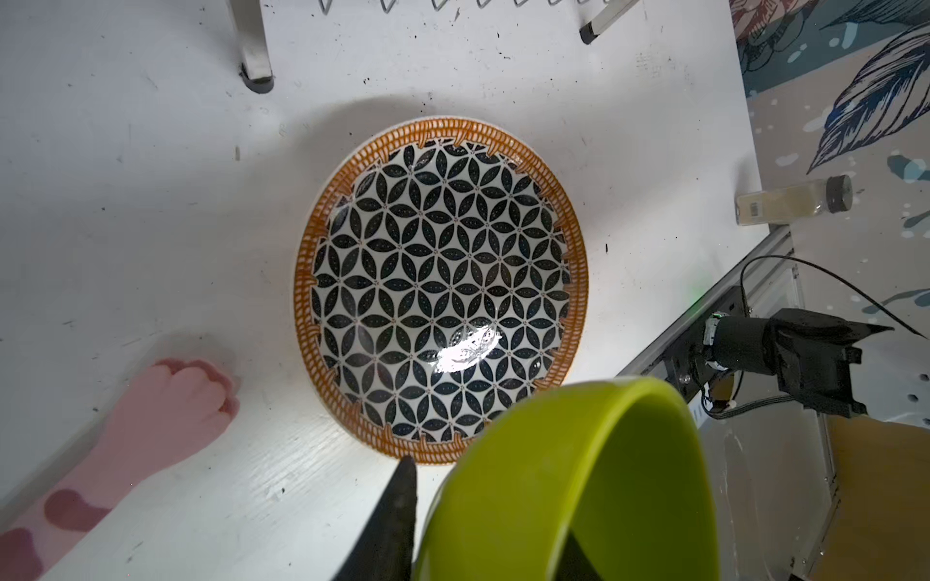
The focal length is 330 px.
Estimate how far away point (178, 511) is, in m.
0.178
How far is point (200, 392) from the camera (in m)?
0.163
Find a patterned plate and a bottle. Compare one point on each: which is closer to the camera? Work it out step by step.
Patterned plate: pixel (441, 277), depth ≈ 23.1 cm
Bottle: pixel (818, 196), depth ≈ 40.7 cm
Depths: 23.1 < 40.7
Answer: patterned plate
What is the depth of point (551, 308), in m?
0.260
